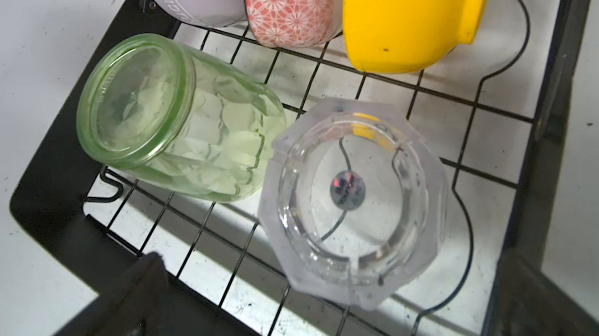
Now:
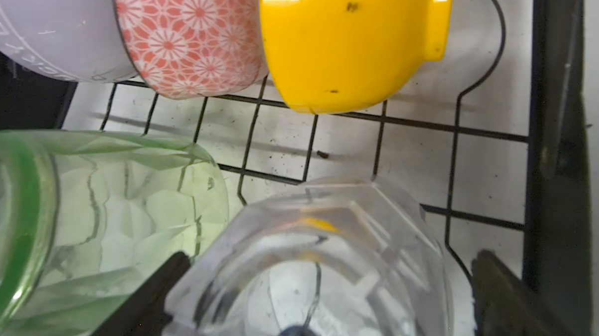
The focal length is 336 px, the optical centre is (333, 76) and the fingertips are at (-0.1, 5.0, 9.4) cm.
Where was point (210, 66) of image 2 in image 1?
[297, 20]
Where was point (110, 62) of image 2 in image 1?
[214, 9]
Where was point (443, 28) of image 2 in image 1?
[475, 18]
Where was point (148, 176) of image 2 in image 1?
[242, 91]
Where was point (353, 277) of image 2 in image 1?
[389, 149]
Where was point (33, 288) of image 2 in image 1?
[175, 136]
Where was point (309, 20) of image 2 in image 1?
out of view
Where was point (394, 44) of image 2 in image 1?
[436, 25]
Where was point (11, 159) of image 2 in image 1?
[170, 54]
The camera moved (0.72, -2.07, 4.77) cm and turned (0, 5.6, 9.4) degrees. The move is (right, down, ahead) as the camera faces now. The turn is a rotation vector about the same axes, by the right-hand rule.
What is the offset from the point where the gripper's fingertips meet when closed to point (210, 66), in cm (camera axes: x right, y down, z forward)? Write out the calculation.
Same point in image 1: (297, 20)
Lens distortion: small
Corrected for the turn = (297, 20) rotated by (0, -5.6, -9.4) degrees = (255, 29)
Shift in x = 255 - 210 = 45 px
Pixels from centre = 255 - 333 = -78 px
Depth = (focal length * move right - pixels from centre * move ahead) / shift = (336 * 0.72 - (-78) * 4.77) / 45 = (241.92 - (-372.06)) / 45 = 613.98 / 45 = 13.6 cm
Right of the camera = (x - centre x) * depth / focal length = (210 - 333) * 13.6 / 336 = -5.0 cm
Down from the camera = (y - centre y) * depth / focal length = (66 - 76) * 13.6 / 336 = -0.4 cm
Offset = (right, down, depth) - fingertips = (-5.0, -0.4, 13.6) - (-0.1, 5.0, 9.4) = (-4.9, -5.4, 4.2) cm
Between the fingers? no
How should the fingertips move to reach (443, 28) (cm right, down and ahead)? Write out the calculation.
Same point in image 1: (475, 18)
Lens distortion: small
Corrected for the turn = (475, 18) rotated by (0, -5.6, -9.4) degrees = (427, 1)
Shift in y = 1 - 28 = -27 px
Pixels from centre = 1 - 76 = -75 px
Depth = (focal length * move down - pixels from centre * move ahead) / shift = (336 * (-2.07) - (-75) * 4.77) / (-27) = (-695.52 - (-357.75)) / (-27) = -337.77 / (-27) = 12.5 cm
Right of the camera = (x - centre x) * depth / focal length = (443 - 333) * 12.5 / 336 = 4.1 cm
Down from the camera = (y - centre y) * depth / focal length = (28 - 76) * 12.5 / 336 = -1.8 cm
Offset = (right, down, depth) - fingertips = (4.1, -1.8, 12.5) - (-0.1, 5.0, 9.4) = (4.2, -6.8, 3.1) cm
Between the fingers? no
